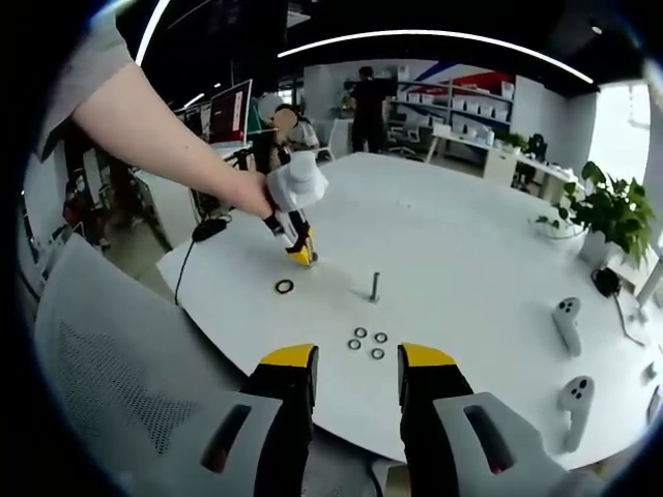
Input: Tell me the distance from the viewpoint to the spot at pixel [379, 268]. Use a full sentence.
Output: The picture puts the spot at pixel [379, 268] at a depth of 403 mm.
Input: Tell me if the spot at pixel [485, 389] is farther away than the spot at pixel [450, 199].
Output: nope
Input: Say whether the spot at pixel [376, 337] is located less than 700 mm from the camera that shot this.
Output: yep
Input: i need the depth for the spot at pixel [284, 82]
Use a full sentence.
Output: From the lens, the spot at pixel [284, 82] is about 4117 mm away.
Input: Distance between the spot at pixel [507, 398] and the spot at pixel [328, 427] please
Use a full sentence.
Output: The estimated distance from the spot at pixel [328, 427] to the spot at pixel [507, 398] is 237 mm.
